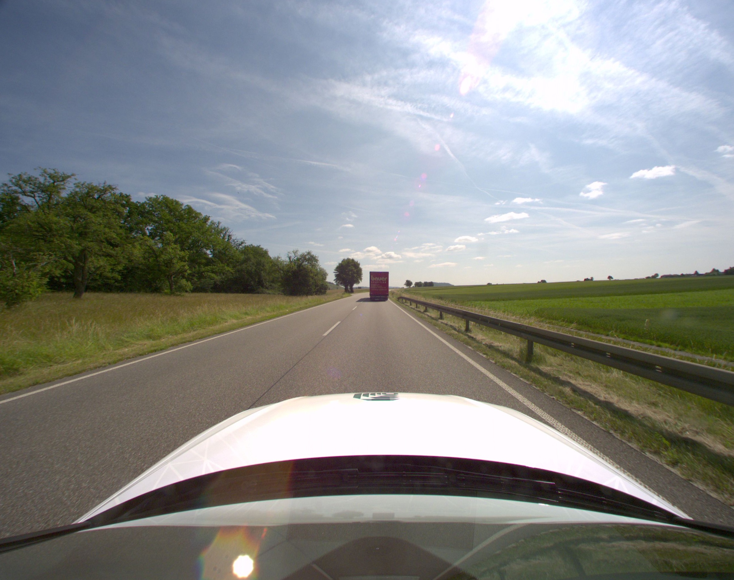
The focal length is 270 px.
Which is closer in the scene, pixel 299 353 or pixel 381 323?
pixel 299 353

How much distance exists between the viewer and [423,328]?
34.8 feet

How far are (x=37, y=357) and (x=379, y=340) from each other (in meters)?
8.41

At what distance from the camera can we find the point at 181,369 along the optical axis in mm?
5446

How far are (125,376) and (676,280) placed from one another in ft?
322

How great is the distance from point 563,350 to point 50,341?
462 inches

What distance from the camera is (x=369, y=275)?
35.8m

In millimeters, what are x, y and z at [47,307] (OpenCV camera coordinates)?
(-17381, 985, 14731)

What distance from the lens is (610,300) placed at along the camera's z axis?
3756 cm

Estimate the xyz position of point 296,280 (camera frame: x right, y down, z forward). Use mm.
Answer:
(-12673, -1298, 46076)

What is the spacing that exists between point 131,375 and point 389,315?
41.6 ft

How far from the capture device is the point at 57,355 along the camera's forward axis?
691 cm

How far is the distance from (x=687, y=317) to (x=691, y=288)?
40.4 meters

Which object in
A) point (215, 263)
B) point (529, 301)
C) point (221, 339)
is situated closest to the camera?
point (221, 339)

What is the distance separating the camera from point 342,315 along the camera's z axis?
53.4 ft

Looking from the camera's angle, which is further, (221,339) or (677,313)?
(677,313)

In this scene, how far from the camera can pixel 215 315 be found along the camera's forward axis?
13724 mm

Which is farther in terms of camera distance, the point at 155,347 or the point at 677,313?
the point at 677,313

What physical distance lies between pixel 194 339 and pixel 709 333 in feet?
73.3

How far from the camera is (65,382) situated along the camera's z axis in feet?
16.0

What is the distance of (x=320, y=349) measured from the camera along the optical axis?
276 inches

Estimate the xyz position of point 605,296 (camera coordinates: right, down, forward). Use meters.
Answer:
(38.22, 1.32, 45.03)

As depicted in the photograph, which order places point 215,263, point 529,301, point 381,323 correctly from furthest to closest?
1. point 215,263
2. point 529,301
3. point 381,323
